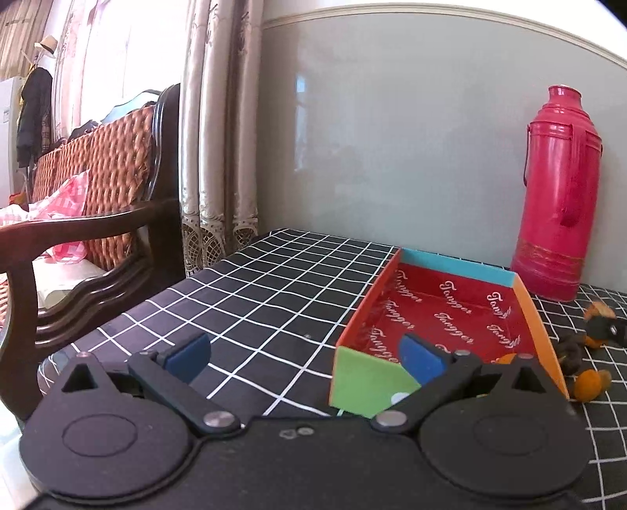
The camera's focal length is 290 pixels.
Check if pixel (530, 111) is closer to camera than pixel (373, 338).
no
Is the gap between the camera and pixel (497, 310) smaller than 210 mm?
no
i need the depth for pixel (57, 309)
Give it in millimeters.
457 mm
